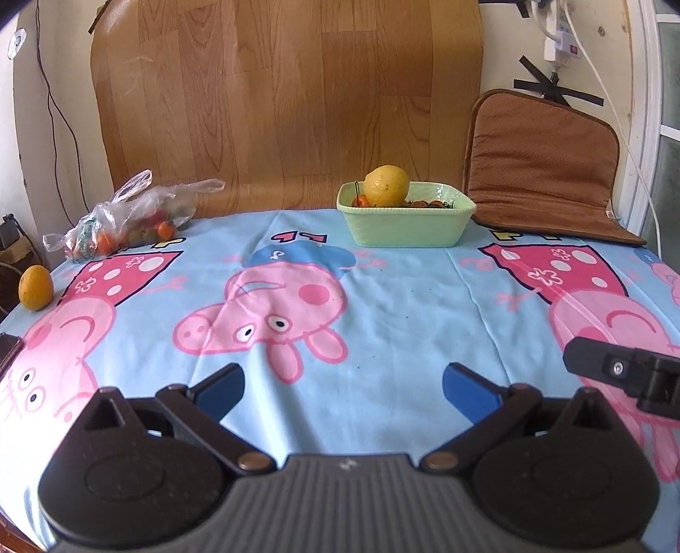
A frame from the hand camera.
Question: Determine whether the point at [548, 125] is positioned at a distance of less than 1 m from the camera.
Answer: yep

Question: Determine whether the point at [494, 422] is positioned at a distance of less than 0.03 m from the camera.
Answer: nope

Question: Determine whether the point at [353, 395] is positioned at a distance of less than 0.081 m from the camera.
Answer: nope

